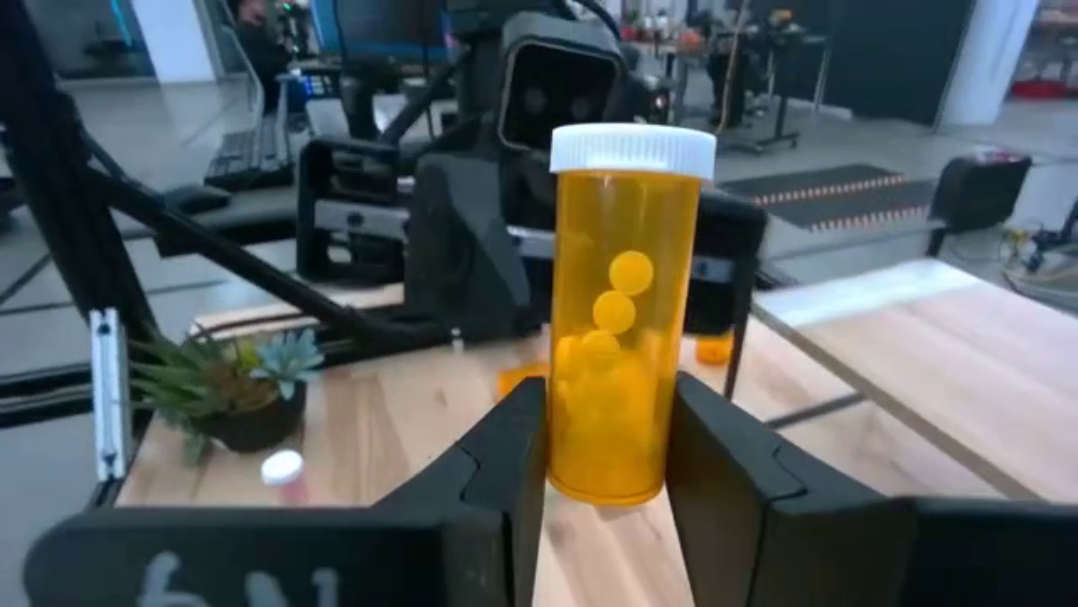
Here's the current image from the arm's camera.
> Does the bottle at column 634, row 169 measure less than 50 mm from side to side? True or false?
True.
> What's the straight distance from the bottle at column 634, row 169 over to the white cap at column 608, row 145? Reply in plain English.
They're about 5 mm apart.
> What would a ruler say the bottle at column 634, row 169 is, lengthwise? Reply in plain English.
Around 63 mm long.
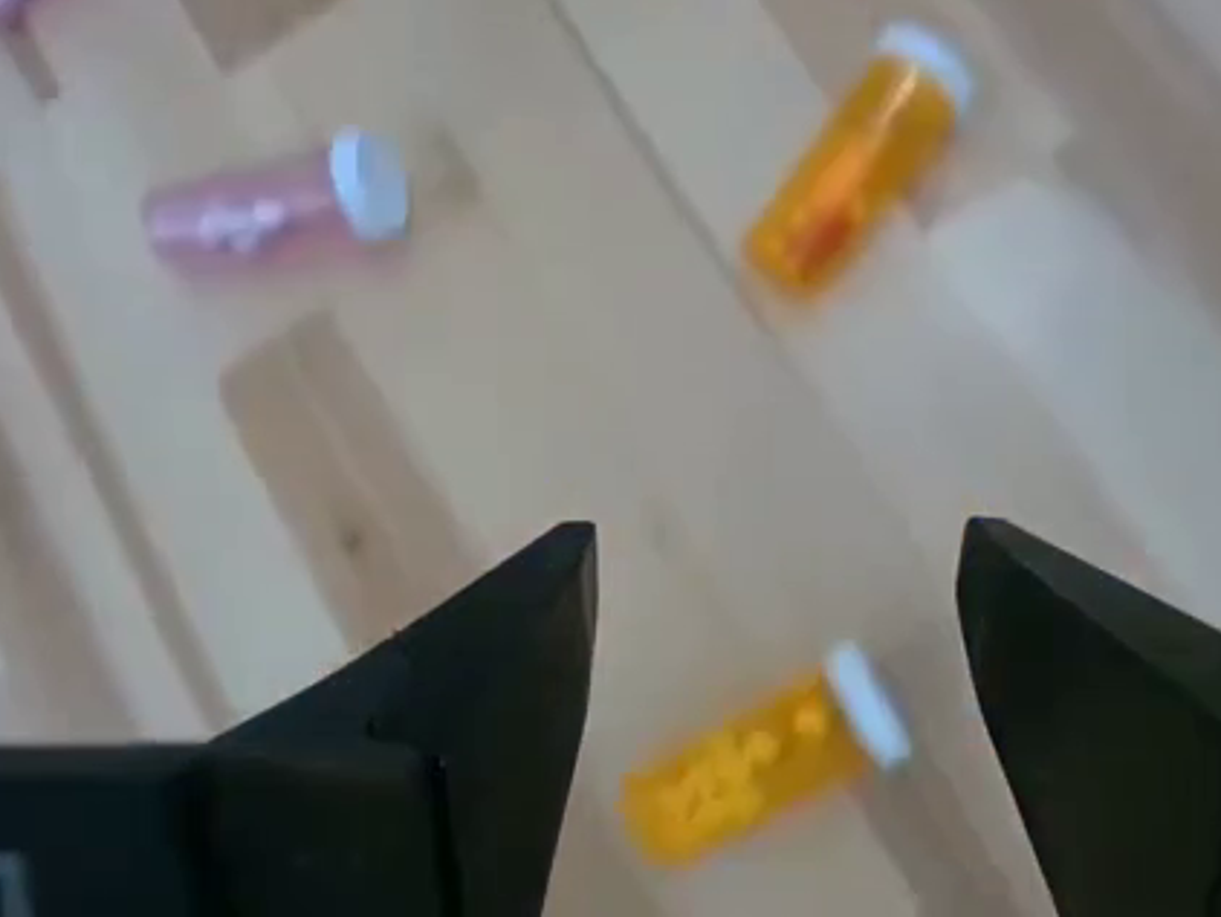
> Does the pink bottle at column 299, row 209 measure less than 40 mm from side to side? True or false?
True.
> What's the straight distance from the orange medicine bottle at column 872, row 154 over to the pink bottle at column 299, row 209? Reply in plain English.
They're about 149 mm apart.
> What would a ruler say the orange medicine bottle at column 872, row 154 is, lengthwise? Reply in plain English.
Around 70 mm long.
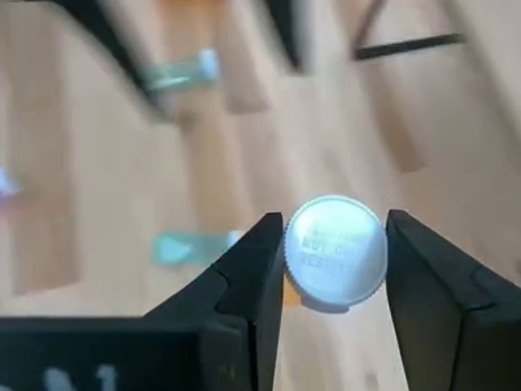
> Does the white cap at column 336, row 236 measure less than 52 mm from side to side? True or false?
True.
